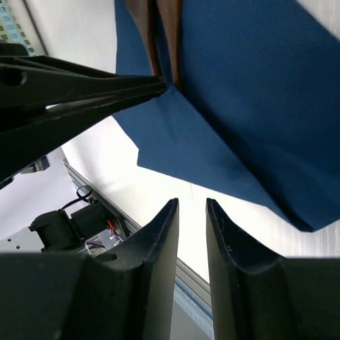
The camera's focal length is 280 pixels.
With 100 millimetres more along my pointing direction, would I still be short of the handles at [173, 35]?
Nope.

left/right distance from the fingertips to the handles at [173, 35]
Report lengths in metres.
left by 0.011

